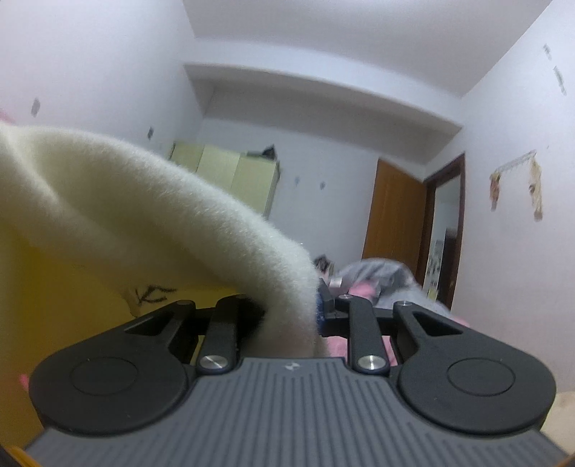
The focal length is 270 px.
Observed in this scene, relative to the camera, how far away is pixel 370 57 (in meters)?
2.089

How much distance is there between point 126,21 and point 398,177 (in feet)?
9.194

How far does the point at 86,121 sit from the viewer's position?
3.981 feet

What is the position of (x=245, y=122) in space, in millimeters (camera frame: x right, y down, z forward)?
(-536, -1181, 2956)

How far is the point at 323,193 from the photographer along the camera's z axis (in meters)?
2.806

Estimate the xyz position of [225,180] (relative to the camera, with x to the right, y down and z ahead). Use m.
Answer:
(-0.603, -0.398, 2.384)

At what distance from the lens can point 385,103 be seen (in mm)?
2257

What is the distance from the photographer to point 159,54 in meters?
1.707

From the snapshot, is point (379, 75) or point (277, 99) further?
point (277, 99)

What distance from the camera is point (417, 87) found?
2146mm

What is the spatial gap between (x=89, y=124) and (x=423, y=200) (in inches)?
123.07

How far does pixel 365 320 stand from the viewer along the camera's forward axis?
3.10 inches

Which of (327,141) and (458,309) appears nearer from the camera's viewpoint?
(458,309)

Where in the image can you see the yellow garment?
[151,293]

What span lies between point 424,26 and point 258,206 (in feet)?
7.028

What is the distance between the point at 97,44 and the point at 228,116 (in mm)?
1995

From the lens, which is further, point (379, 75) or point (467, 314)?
point (379, 75)

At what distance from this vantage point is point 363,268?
0.894 metres
